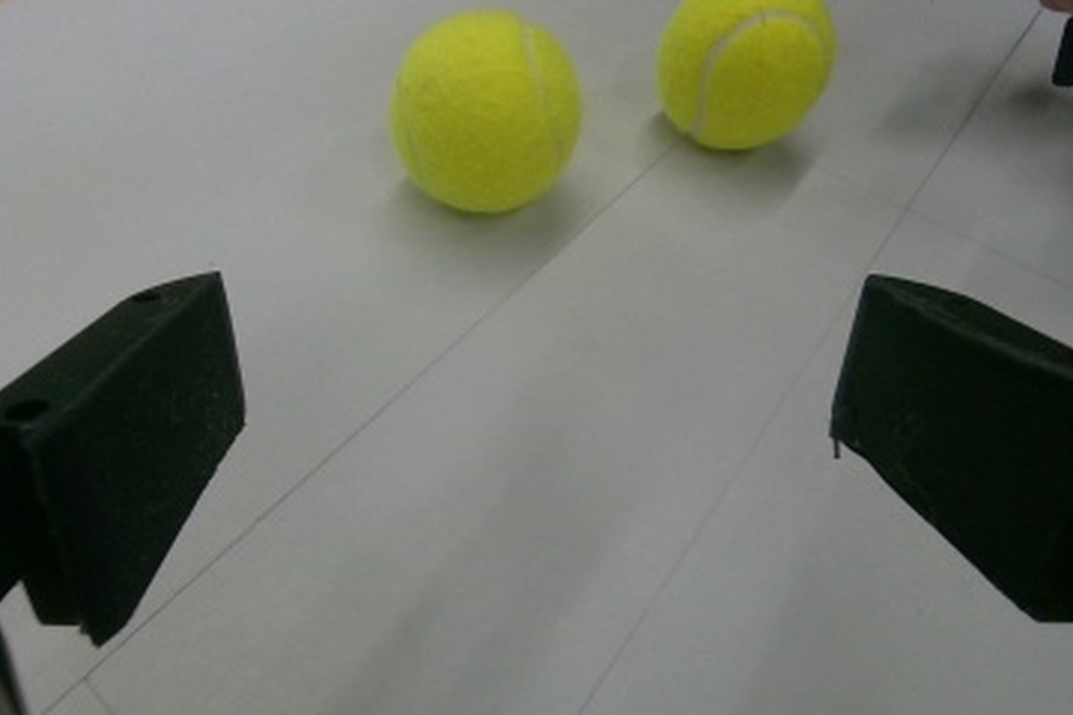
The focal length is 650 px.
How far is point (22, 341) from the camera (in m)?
0.196
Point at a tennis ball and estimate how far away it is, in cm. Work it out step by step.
Position in the image: (487, 96)
Endpoints: (391, 113), (579, 113)
Span in pixels = 579 - 391 = 188 px
True span ≈ 6.2 cm
Depth = focal length × true span / span in pixels = 650 × 6.2 / 188 = 21.4 cm
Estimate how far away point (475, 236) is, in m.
0.237
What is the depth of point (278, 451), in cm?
18.0
